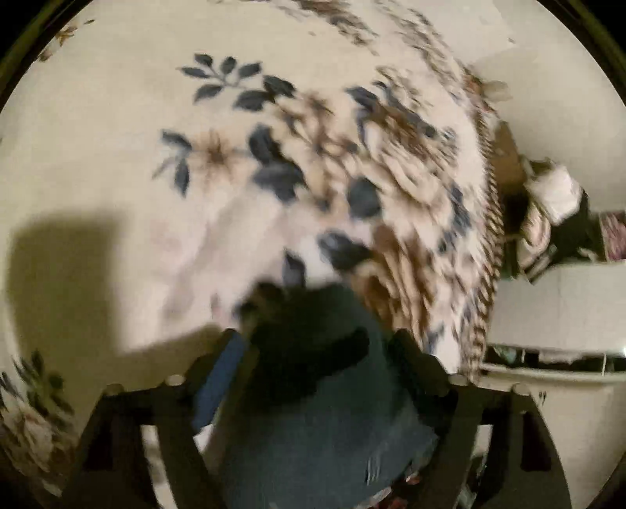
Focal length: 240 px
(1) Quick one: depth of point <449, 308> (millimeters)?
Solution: 286 millimeters
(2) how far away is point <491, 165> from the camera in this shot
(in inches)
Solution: 20 inches
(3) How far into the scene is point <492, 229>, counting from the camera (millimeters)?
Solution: 429 millimeters
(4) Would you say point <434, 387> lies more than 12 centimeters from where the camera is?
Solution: No
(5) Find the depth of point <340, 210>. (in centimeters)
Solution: 18 centimeters
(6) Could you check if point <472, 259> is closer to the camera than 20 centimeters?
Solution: No
